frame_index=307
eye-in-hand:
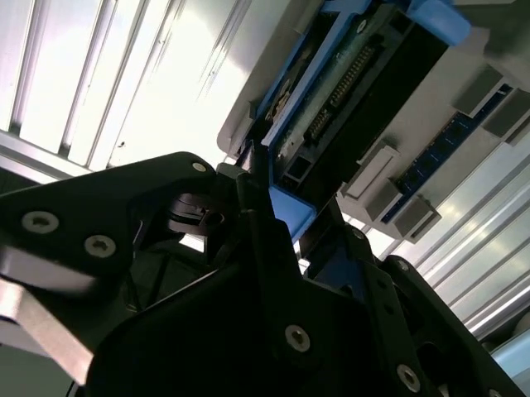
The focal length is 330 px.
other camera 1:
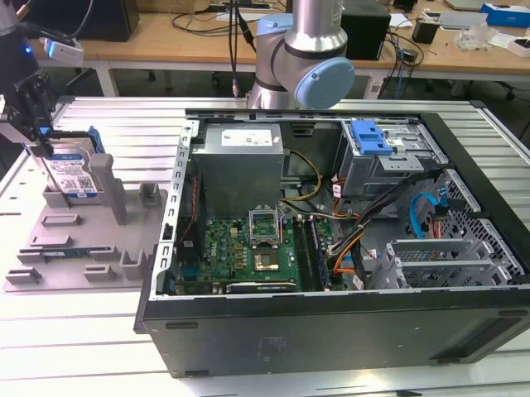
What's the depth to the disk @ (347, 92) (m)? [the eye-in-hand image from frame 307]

~0.114m

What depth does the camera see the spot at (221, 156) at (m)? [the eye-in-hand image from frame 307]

~0.286m

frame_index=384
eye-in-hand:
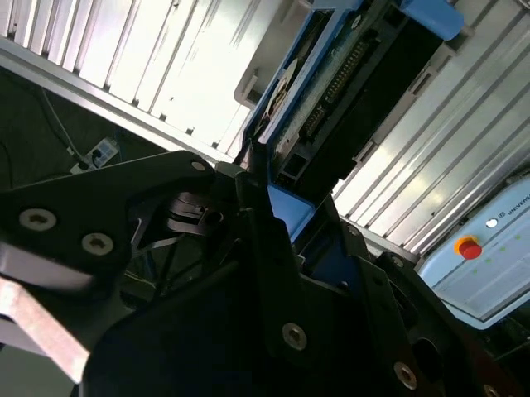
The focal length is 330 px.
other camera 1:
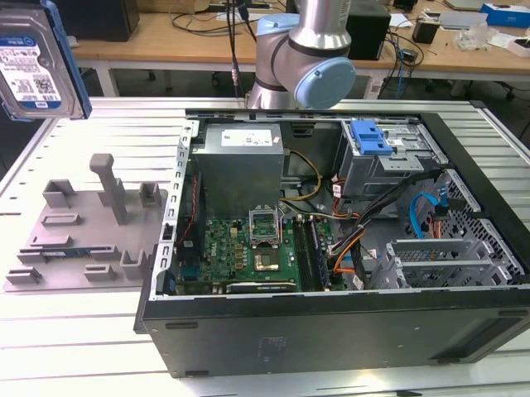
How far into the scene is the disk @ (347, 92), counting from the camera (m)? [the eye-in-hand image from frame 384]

~0.116m

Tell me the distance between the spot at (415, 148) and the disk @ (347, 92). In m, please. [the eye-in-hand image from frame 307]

~0.190m

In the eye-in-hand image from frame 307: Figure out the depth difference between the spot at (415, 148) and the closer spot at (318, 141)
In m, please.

~0.156m

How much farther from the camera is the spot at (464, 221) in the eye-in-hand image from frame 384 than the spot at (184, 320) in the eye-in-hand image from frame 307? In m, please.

0.445m

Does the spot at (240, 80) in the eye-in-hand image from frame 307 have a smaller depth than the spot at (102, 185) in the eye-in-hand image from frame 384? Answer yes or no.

No

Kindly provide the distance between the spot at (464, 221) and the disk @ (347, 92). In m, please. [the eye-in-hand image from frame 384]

~0.492m

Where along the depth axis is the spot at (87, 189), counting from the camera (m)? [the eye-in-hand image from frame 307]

~0.077m

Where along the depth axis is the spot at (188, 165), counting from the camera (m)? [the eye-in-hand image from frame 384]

~0.106m

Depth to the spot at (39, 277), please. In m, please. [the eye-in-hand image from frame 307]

~0.060m

